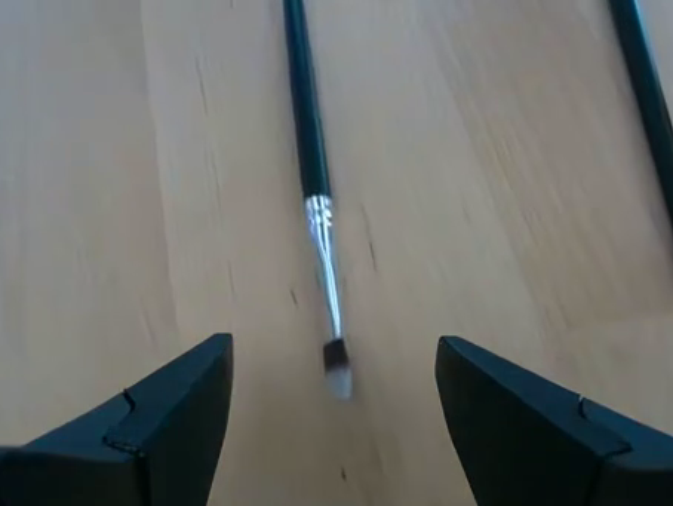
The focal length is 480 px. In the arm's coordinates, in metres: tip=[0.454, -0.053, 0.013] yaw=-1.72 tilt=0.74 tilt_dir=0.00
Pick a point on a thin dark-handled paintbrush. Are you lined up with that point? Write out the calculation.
Thin dark-handled paintbrush: at (310, 134)
Where the gripper would land, going straight down: (337, 367)
Gap right in the image ≈ -0.004 m
Gap up in the image ≈ 0.068 m
Image right, in the arm's axes = (cos(yaw), sin(yaw)) = (cos(-1.72), sin(-1.72)) = (-0.149, -0.989)
Image up, in the arm's axes = (-sin(yaw), cos(yaw)) = (0.989, -0.149)
Move = gap right · image right + gap up · image up = -0.004 · (-0.149, -0.989) + 0.068 · (0.989, -0.149) = (0.068, -0.006) m
Target = tip + move = (0.454, -0.053) + (0.068, -0.006) = (0.522, -0.059) m
Length of the move = √(0.068² + (-0.006)²) = 0.068 m
Lined up (within 0.02 m)? 0.068 ≥ 0.02, so no
